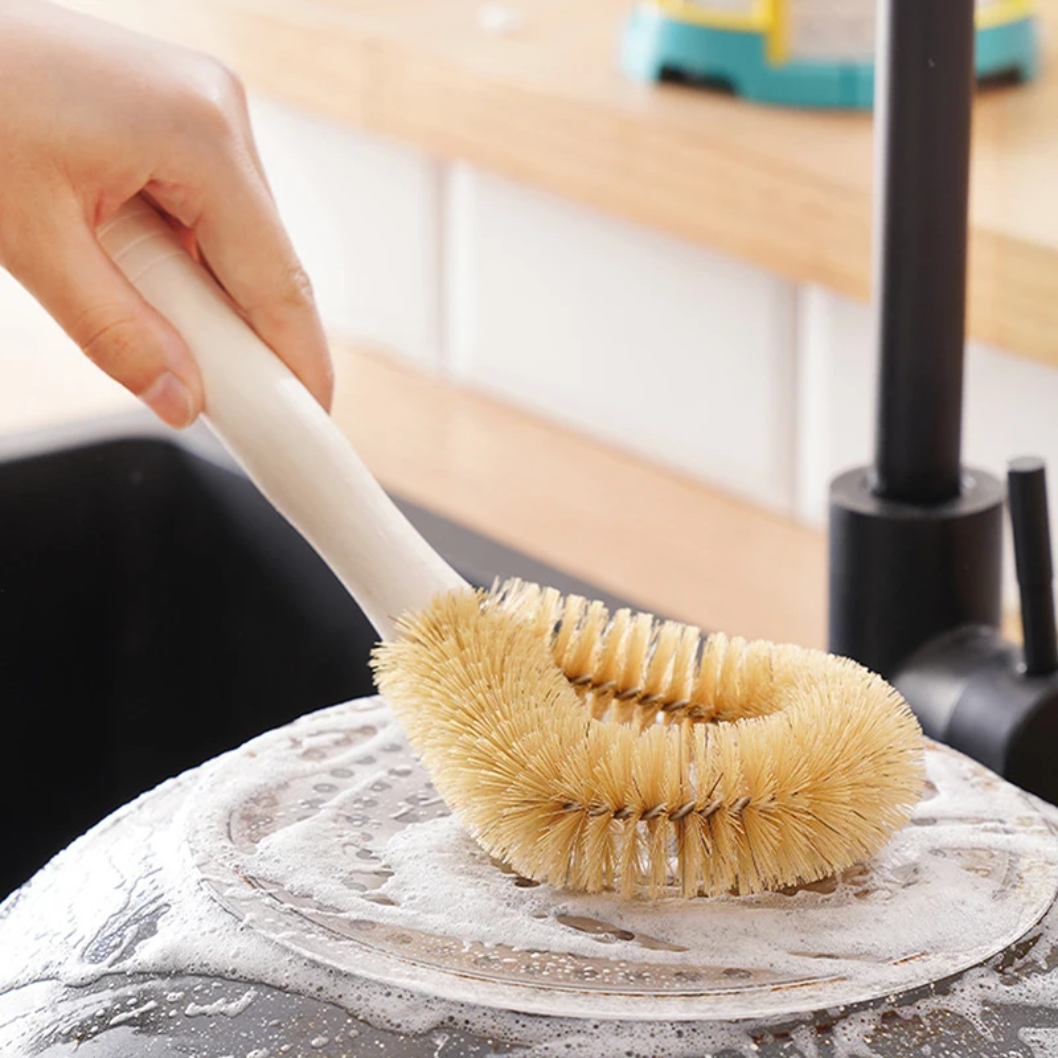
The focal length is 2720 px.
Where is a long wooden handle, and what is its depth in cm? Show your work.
Location: (282, 429)
Edge pixels: (119, 210), (417, 607)
Apparent size = sqrt((417 - 119)^2 + (607 - 210)^2) = 496 px
True size: about 11.1 cm
Depth = focal length * true size / apparent size = 2720 * 11.1 / 496 = 60.9 cm
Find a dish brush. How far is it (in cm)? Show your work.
Location: (556, 669)
Edge pixels: (99, 233), (840, 868)
Apparent size = sqrt((840 - 99)^2 + (868 - 233)^2) = 976 px
True size: about 20.8 cm
Depth = focal length * true size / apparent size = 2720 * 20.8 / 976 = 58.0 cm
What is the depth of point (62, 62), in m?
0.625
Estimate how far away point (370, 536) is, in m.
0.606
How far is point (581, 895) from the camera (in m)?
0.562
